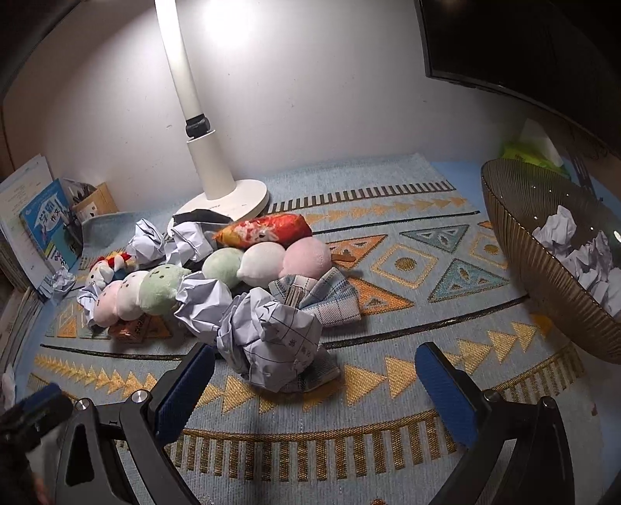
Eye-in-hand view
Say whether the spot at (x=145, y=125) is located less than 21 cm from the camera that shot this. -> No
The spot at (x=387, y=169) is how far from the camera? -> Roughly 33.4 cm
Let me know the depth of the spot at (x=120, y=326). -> Roughly 16.7 cm
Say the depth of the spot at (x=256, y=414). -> Roughly 12.6 cm
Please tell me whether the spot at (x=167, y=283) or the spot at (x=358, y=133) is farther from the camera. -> The spot at (x=358, y=133)
